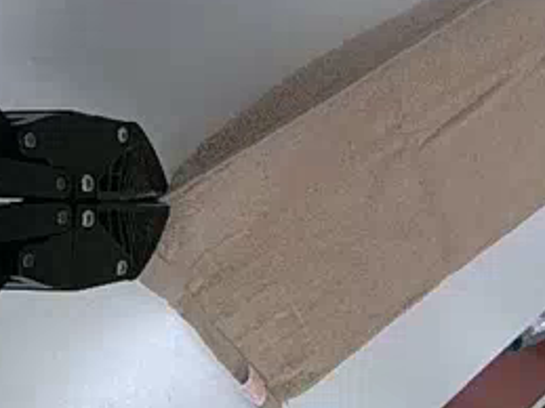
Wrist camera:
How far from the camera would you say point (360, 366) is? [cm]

43.4

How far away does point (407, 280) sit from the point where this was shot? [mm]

413

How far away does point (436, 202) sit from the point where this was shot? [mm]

392

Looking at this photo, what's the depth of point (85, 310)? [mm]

304

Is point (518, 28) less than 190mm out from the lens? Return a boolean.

False

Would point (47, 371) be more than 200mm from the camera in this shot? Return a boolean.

True

